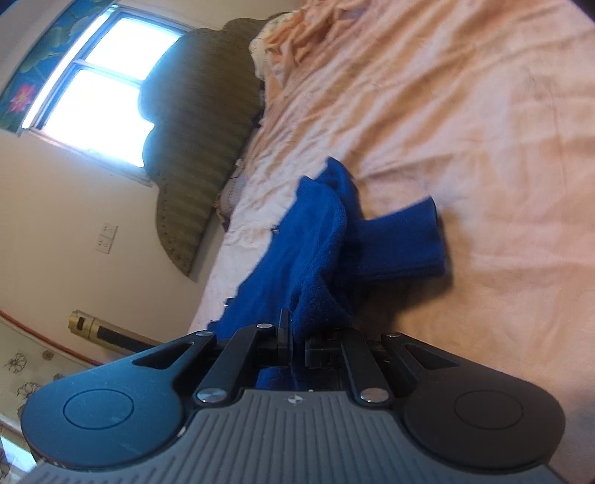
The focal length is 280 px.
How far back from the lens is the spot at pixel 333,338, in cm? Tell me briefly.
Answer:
I'd estimate 9.7 cm.
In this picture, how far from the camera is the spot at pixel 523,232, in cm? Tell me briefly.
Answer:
Looks like 9.9 cm.
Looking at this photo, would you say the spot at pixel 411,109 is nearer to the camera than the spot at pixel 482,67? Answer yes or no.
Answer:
No.
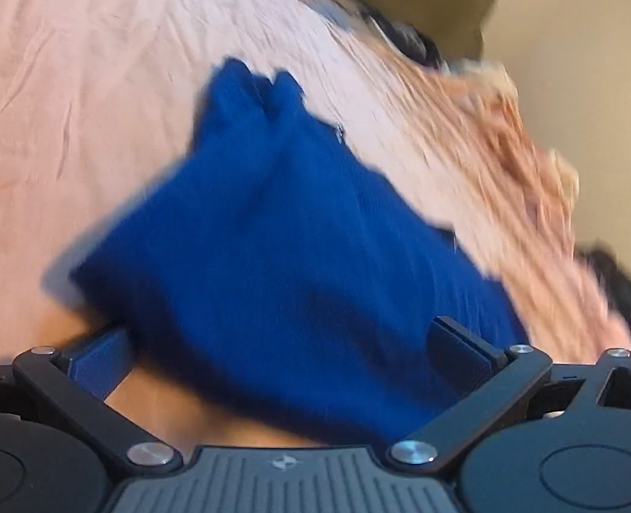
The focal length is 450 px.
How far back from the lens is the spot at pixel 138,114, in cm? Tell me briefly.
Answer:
I'd estimate 21.2 cm.
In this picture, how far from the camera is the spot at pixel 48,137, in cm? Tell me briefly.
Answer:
Looks like 15.5 cm.
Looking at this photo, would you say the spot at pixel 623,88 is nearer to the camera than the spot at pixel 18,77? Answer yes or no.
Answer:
No.
